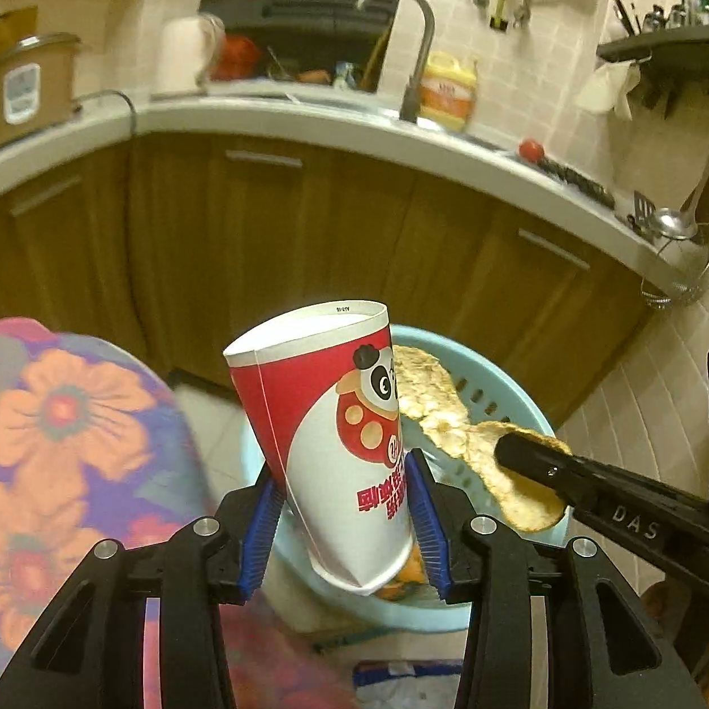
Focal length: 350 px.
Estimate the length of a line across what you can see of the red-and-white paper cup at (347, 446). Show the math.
Real span ≈ 4.0 cm
Edge pixels: (272, 473), (400, 428)
Span in the image = √((400 − 272)² + (473 − 428)²) = 136 px
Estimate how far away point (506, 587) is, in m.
0.055
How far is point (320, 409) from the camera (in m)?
0.088
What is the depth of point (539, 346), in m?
0.604
